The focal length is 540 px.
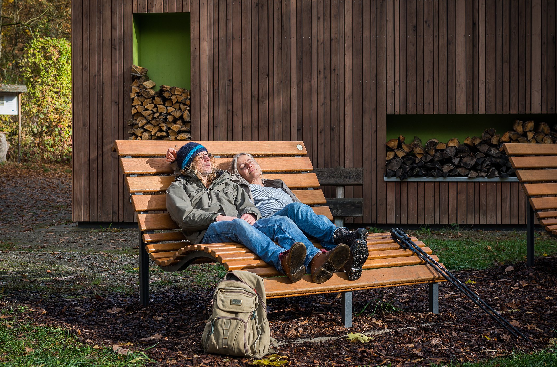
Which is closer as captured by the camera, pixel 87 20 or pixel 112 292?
pixel 112 292

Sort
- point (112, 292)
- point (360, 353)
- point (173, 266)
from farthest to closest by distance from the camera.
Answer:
point (112, 292) > point (173, 266) > point (360, 353)

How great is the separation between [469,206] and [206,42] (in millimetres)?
4670

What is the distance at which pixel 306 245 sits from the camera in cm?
344

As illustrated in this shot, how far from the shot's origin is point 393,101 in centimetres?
814

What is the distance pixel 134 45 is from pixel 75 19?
0.93 m

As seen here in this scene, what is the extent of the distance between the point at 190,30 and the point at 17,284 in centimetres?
488

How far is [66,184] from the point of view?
582 inches

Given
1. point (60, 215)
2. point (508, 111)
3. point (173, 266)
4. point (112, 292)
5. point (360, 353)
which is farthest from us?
point (60, 215)

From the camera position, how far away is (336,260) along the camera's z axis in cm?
319

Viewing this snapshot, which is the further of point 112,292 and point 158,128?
point 158,128

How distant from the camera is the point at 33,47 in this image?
18.9 meters

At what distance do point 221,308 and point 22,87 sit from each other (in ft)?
47.4

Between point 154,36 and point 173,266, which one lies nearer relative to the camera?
point 173,266

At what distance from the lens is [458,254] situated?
5.96 meters

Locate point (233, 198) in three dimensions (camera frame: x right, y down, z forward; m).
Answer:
(-0.36, 0.12, 4.32)

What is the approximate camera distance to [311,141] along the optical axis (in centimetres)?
829

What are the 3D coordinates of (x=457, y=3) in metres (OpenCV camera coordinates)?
(2.65, -2.66, 8.03)

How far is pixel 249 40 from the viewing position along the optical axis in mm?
8248

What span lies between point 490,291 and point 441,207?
383cm

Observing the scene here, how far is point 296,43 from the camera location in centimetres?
822

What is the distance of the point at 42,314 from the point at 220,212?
1.43 meters

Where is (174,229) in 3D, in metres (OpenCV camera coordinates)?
(-0.81, 0.36, 4.27)
